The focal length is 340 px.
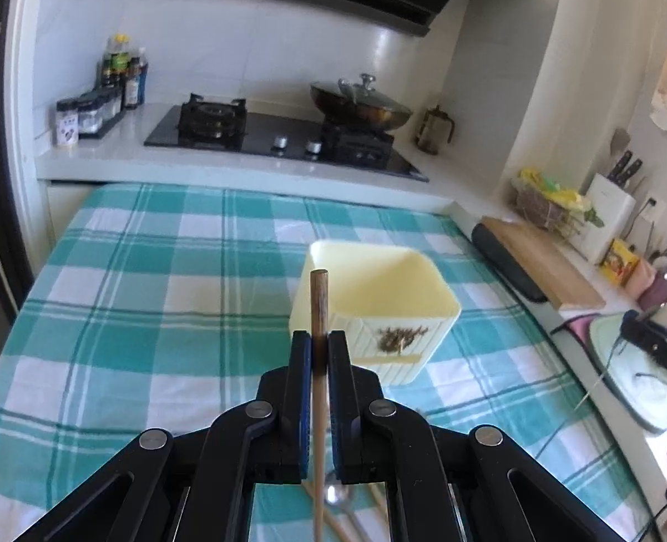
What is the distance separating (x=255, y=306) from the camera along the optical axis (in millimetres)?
457

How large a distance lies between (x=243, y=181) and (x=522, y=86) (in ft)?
2.880

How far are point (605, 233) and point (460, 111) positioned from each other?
683 mm

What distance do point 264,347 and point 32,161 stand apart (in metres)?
0.637

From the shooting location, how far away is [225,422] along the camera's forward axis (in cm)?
6.6

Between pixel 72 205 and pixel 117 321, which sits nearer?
pixel 117 321

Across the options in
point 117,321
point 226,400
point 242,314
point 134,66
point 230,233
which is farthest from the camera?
point 134,66

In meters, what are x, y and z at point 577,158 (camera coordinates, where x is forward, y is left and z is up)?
(0.839, -0.779, 0.341)

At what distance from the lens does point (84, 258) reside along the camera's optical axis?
16.50 inches

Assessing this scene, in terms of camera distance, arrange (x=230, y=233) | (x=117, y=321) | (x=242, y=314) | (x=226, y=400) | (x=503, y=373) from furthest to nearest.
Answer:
1. (x=230, y=233)
2. (x=503, y=373)
3. (x=242, y=314)
4. (x=117, y=321)
5. (x=226, y=400)

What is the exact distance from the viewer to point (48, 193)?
0.556 m

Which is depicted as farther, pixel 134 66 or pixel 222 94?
pixel 222 94

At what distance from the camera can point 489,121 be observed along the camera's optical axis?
0.990 m

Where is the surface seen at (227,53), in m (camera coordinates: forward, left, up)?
(0.953, 0.354, 0.737)

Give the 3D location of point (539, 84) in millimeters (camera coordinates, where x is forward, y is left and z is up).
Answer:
(776, -626, 545)

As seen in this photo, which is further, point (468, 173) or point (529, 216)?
point (468, 173)

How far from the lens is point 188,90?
995mm

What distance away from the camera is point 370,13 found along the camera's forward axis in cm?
90.0

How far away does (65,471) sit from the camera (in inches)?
7.94

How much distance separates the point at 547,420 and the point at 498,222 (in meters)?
0.497

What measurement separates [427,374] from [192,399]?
0.979ft

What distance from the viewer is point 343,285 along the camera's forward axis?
426 mm

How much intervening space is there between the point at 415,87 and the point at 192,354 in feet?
4.160
